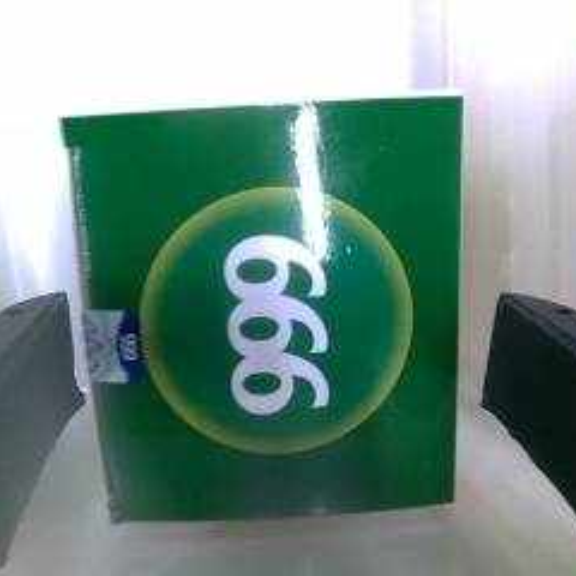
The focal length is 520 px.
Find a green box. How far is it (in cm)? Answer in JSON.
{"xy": [272, 212], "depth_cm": 10.0}
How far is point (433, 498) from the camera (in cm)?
9.1
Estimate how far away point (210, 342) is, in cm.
10.5
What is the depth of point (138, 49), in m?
0.175
